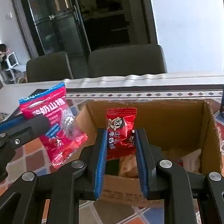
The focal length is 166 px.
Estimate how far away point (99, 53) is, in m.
0.77
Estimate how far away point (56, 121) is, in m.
0.15
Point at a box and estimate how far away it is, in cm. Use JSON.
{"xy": [212, 134], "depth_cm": 21.3}
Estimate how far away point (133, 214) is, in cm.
24.3
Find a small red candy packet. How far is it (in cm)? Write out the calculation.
Location: (120, 127)
Edges: (121, 107), (122, 156)
Span in the image = sqrt((122 - 121)^2 + (156 - 107)^2) = 49 px
Actual span: about 3.8 cm
Depth = focal length * actual span / span in the image = 166 * 3.8 / 49 = 12.9 cm
